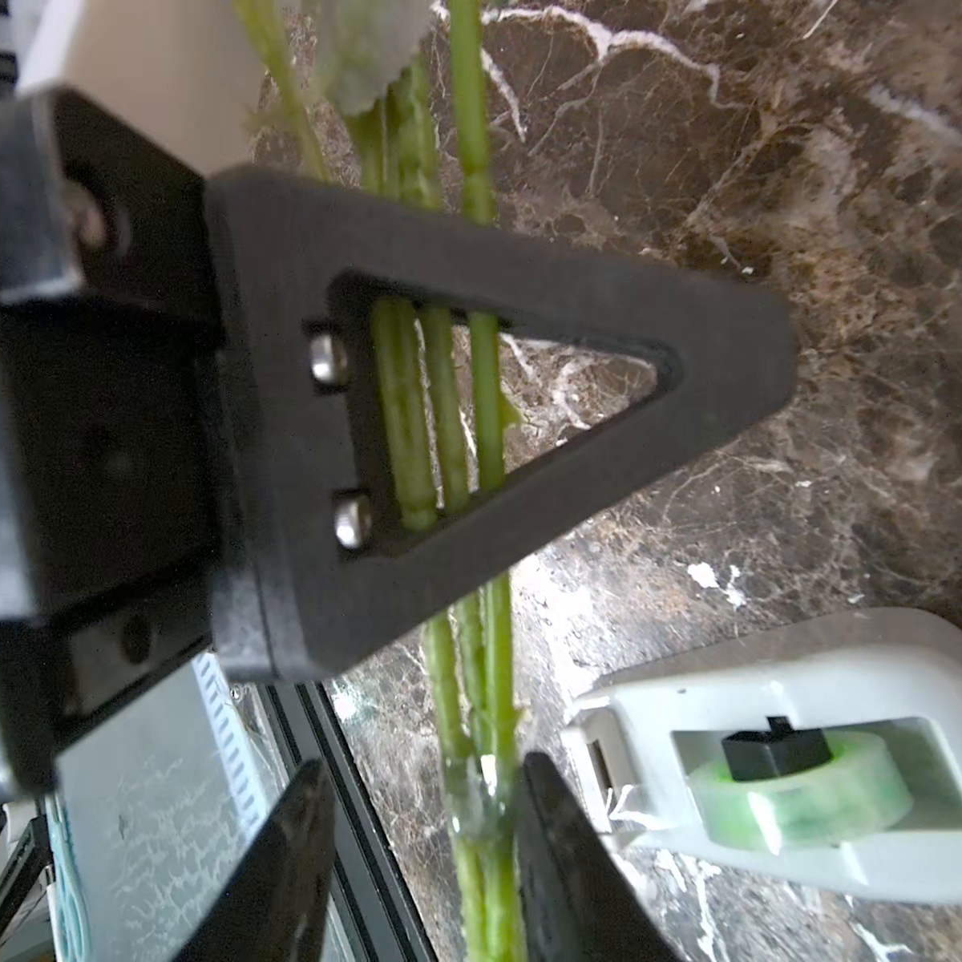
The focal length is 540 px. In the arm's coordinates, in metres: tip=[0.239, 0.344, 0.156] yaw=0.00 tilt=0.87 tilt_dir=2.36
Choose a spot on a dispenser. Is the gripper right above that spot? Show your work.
Dispenser: pixel (822, 749)
Where the gripper would land: (433, 781)
Offset right in the picture ≈ 0.049 m
Offset up in the picture ≈ -0.009 m (as if seen from straight overhead; perspective puts the point's pixel above the landing spot)
Picture right, in the arm's axes = (cos(yaw), sin(yaw)) = (cos(0.00), sin(0.00)) = (1.000, 0.000)
Picture up, in the arm's axes = (-sin(yaw), cos(yaw)) = (0.000, 1.000)
Move = offset right × picture right + offset up × picture up = 0.049 × (1.000, 0.000) + (-0.009) × (0.000, 1.000) = (0.049, -0.009) m
Goal = tip + move = (0.239, 0.344) + (0.049, -0.009) = (0.288, 0.335) m
Length of the move = √(0.049² + (-0.009)²) = 0.050 m
Lined up (within 0.02 m)? 0.050 ≥ 0.02, so no
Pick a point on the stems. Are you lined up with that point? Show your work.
Stems: pixel (479, 648)
Where the gripper would land: (433, 781)
Offset right in the picture ≈ 0.011 m
Offset up in the picture ≈ 0.023 m
Picture right, in the arm's axes = (cos(yaw), sin(yaw)) = (cos(0.00), sin(0.00)) = (1.000, 0.000)
Picture up, in the arm's axes = (-sin(yaw), cos(yaw)) = (0.000, 1.000)
Move = offset right × picture right + offset up × picture up = 0.011 × (1.000, 0.000) + 0.023 × (0.000, 1.000) = (0.011, 0.023) m
Goal = tip + move = (0.239, 0.344) + (0.011, 0.023) = (0.250, 0.367) m
Length of the move = √(0.011² + 0.023²) = 0.025 m
Lined up (within 0.02 m)? 0.025 ≥ 0.02, so no
